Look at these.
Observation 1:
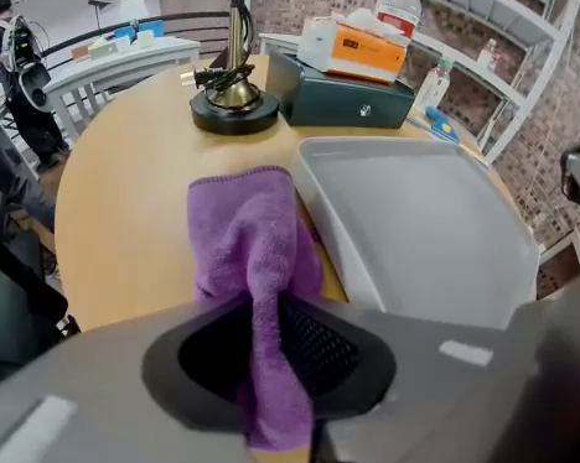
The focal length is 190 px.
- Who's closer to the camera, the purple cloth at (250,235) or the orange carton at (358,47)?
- The purple cloth.
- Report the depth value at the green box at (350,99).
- 23.0 centimetres.
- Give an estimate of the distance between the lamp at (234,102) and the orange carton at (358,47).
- 19.9 centimetres.
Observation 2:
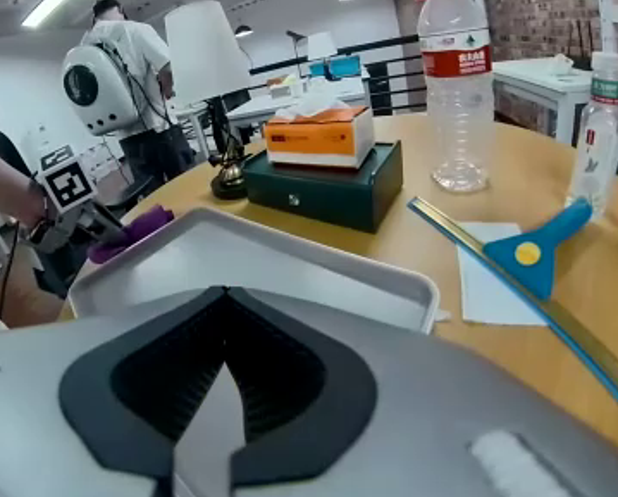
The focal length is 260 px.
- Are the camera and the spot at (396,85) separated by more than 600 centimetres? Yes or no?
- No.
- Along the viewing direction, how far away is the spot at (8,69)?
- 129.5 centimetres.
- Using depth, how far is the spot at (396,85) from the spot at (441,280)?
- 376.6 centimetres.
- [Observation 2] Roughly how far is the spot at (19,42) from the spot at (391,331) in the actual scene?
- 463.9 centimetres.
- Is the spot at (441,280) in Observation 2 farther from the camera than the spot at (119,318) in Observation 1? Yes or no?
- Yes.
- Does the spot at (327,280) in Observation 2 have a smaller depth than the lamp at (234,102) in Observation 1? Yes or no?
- No.
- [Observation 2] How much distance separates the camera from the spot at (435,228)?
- 36.0 centimetres.
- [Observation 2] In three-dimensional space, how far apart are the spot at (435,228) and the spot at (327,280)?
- 17.1 centimetres.
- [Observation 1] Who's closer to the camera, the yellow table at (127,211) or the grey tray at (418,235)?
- The yellow table.
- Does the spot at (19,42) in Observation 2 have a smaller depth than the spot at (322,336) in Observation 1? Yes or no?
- No.
